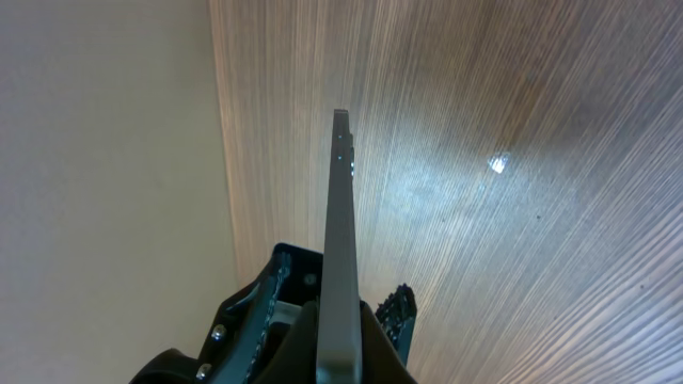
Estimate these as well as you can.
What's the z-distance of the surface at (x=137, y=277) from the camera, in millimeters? Estimated at 522 mm.
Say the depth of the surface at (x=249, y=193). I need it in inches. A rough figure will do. It's 23 in away.
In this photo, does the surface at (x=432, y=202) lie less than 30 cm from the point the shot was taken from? no
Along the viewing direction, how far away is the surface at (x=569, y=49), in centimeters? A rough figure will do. The surface at (x=569, y=49) sits about 25 cm away.
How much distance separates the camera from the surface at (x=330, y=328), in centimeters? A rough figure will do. The depth is 7 cm.
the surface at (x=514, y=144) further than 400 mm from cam no
